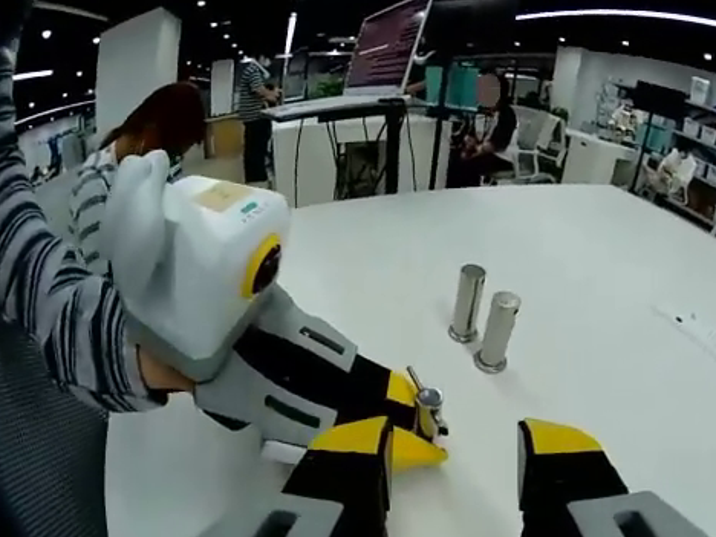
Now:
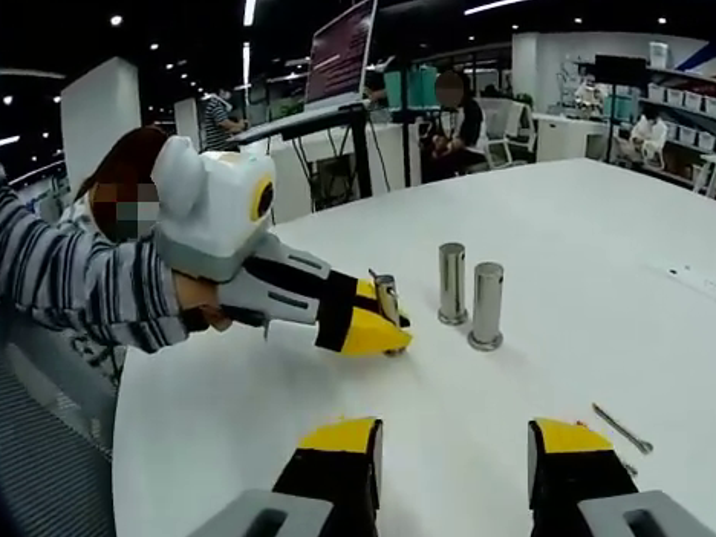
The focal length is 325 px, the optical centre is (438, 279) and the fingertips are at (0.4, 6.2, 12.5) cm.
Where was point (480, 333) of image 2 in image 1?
[487, 355]
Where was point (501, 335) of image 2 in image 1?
[505, 360]
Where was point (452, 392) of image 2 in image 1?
[452, 408]
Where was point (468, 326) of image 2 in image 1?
[476, 346]
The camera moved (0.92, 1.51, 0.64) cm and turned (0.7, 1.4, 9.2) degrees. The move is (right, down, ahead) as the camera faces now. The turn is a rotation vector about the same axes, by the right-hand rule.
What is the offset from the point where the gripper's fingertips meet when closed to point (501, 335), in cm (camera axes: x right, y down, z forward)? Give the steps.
Match in image 1: (505, 360)
Lens distortion: small
With the camera's turn undone = (505, 360) rotated by (-0.7, -1.4, -9.2) degrees = (509, 353)
Parallax in y = 353 - 335 = 18 px
Pixels from centre = 353 - 279 = 74 px
Depth = (focal length * move down - pixels from centre * move ahead) / parallax = (325 * 1.51 - 74 * 0.64) / 18 = (490.75 - 47.36) / 18 = 443.39 / 18 = 24.6 cm
Right of the camera ≈ 4.9 cm
Down from the camera ≈ 4.4 cm
From the fingertips = (right, down, depth) - fingertips = (4.9, 4.4, 24.6) - (0.4, 6.2, 12.5) = (4.5, -1.8, 12.1) cm
Is that point where the fingertips would close? no
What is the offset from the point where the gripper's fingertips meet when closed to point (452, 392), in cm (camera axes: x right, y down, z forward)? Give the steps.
Match in image 1: (452, 408)
Lens distortion: too large to triangulate
Estimated depth ≈ 20.2 cm
Right of the camera ≈ 0.9 cm
Down from the camera ≈ 7.3 cm
From the fingertips = (right, down, depth) - fingertips = (0.9, 7.3, 20.2) - (0.4, 6.2, 12.5) = (0.5, 1.1, 7.7) cm
Is that point where the fingertips would close? no
